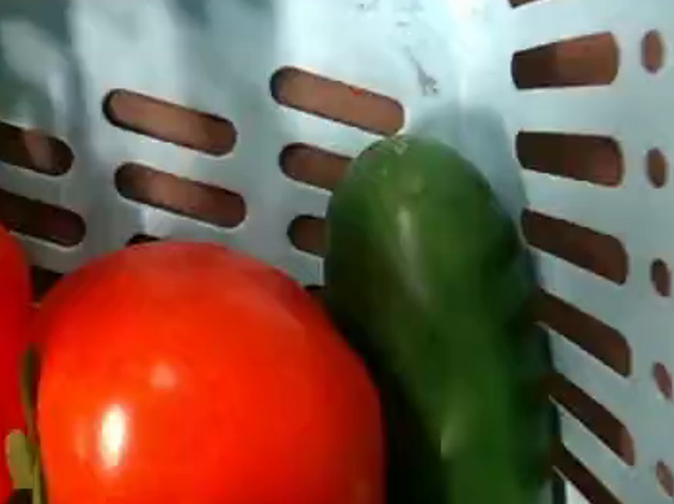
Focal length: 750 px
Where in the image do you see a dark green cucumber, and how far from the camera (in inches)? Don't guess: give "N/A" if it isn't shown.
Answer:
column 434, row 349, 6.0 inches
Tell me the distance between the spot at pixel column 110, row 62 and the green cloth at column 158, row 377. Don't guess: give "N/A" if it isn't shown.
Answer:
N/A
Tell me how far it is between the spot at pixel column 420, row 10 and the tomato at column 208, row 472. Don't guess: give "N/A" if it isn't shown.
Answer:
Approximately 4.5 inches
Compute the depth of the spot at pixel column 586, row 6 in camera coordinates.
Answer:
Approximately 5.1 inches
